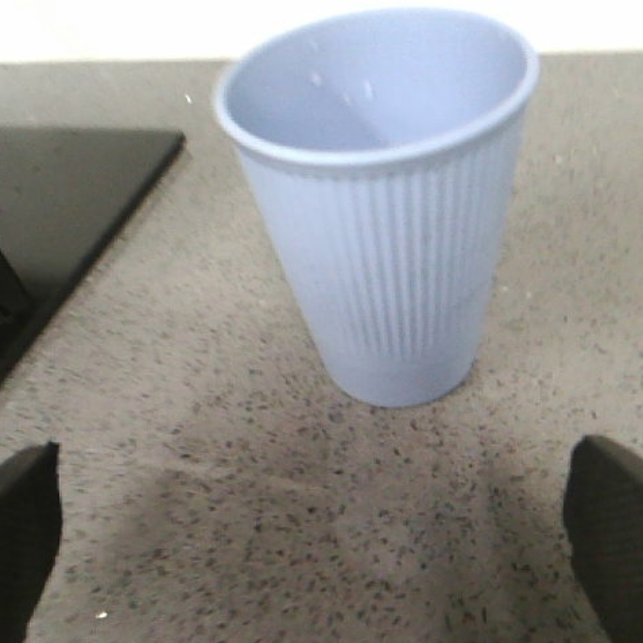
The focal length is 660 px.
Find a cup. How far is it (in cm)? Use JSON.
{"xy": [382, 204], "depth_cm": 14.6}
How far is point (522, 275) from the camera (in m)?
0.26
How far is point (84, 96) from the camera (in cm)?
44.2
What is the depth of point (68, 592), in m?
0.19
